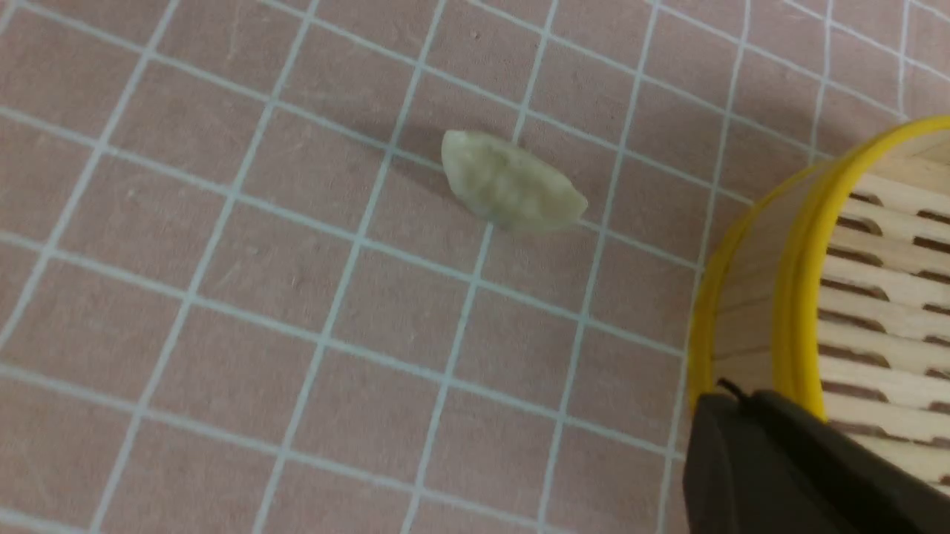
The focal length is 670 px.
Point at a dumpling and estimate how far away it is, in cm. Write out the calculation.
Pixel: (516, 191)
Endpoints: (441, 151), (573, 221)
Size in the image = √((573 - 441)² + (221 - 151)²) = 149 px
Actual size ≈ 6.2 cm
Depth = focal length × actual size / size in the image = 670 × 6.2 / 149 = 27.9 cm
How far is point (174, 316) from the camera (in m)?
0.23
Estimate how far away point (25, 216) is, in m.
0.23
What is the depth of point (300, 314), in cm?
24.6
